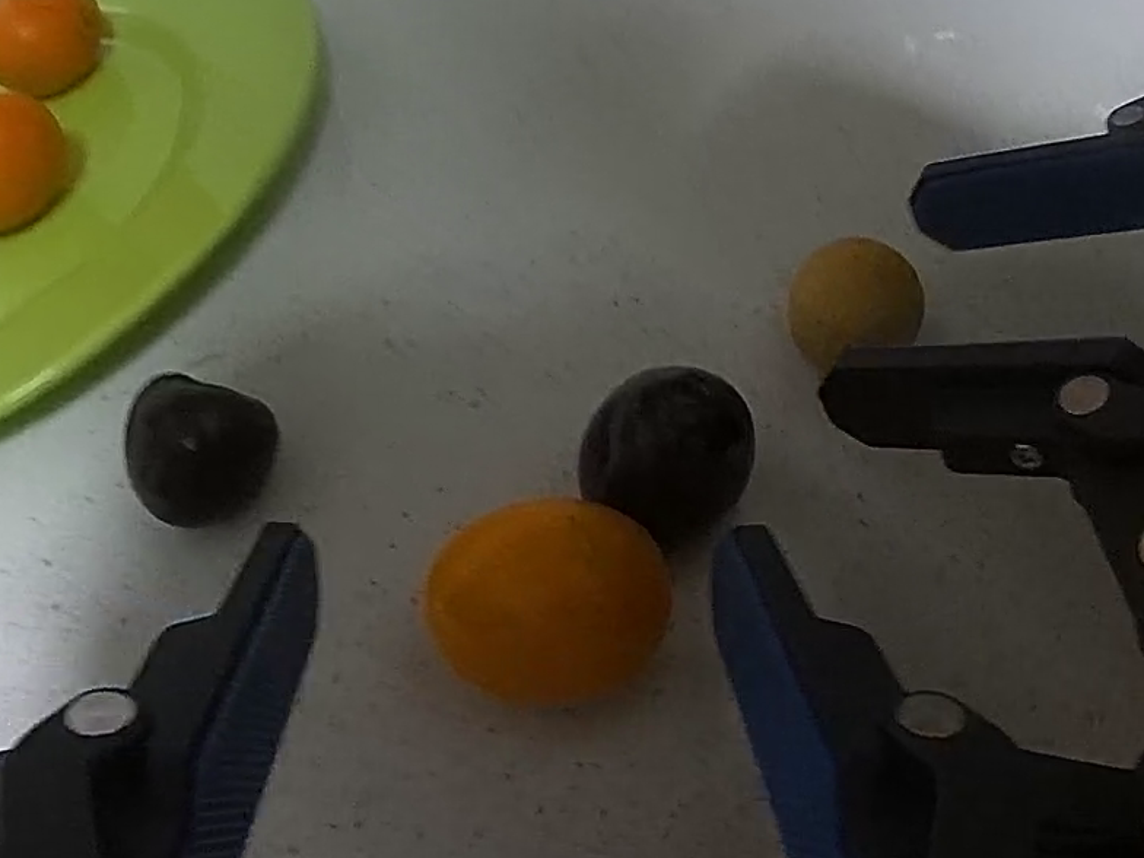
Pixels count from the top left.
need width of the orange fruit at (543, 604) 1.4 inches
